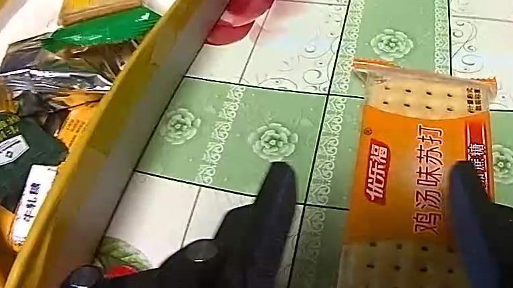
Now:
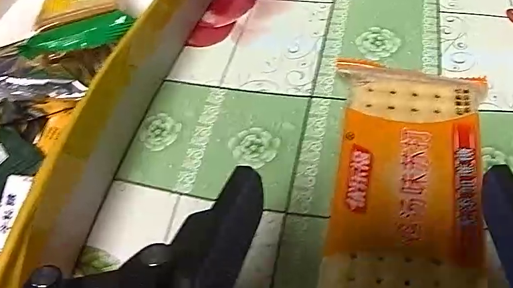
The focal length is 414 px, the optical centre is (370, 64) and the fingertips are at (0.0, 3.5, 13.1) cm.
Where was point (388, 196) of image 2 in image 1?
[405, 188]
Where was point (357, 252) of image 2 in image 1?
[376, 240]
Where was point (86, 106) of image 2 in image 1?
[112, 100]
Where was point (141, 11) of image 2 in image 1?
[164, 9]
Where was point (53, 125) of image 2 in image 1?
[75, 118]
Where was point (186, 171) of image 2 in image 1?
[206, 164]
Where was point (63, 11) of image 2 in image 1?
[85, 7]
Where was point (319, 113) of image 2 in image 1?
[336, 111]
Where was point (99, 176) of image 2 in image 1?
[119, 168]
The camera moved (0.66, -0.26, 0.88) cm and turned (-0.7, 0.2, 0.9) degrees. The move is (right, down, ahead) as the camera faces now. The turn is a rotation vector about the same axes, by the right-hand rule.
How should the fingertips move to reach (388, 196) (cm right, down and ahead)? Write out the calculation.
Match in image 1: (405, 188)
Lens distortion: small
Corrected for the turn = (405, 188) rotated by (0.7, -0.2, -0.9) degrees = (405, 182)
Disparity in x = 405 − 388 = 17 px
Pixels from centre = 405 − 370 = 35 px
Depth = (focal length × move right − pixels from centre × move ahead) ÷ disparity = (414 × 0.66 − 35 × 0.88) ÷ 17 = (273.24 − 30.8) ÷ 17 = 242.44 ÷ 17 = 14.3 cm
Right of the camera ≈ 0.6 cm
Down from the camera ≈ 4.7 cm
Offset = (right, down, depth) − fingertips = (0.6, 4.7, 14.3) − (0.0, 3.5, 13.1) = (0.6, 1.2, 1.2) cm
Would the fingertips close on that exact spot? maybe
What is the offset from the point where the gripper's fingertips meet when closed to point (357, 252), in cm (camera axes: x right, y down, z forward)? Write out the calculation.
Match in image 1: (376, 240)
Lens distortion: large, but it mostly cancels out here
Corrected for the turn = (376, 240) rotated by (0.7, -0.2, -0.9) degrees = (377, 234)
Disparity in x = 377 − 357 = 20 px
Pixels from centre = 377 − 370 = 7 px
Depth = (focal length × move right − pixels from centre × move ahead) ÷ disparity = (414 × 0.66 − 7 × 0.88) ÷ 20 = (273.24 − 6.16) ÷ 20 = 267.08 ÷ 20 = 13.4 cm
Right of the camera ≈ -0.5 cm
Down from the camera ≈ 6.5 cm
Offset = (right, down, depth) − fingertips = (-0.5, 6.5, 13.4) − (0.0, 3.5, 13.1) = (-0.5, 3.0, 0.3) cm
Would the fingertips close on that exact spot? no
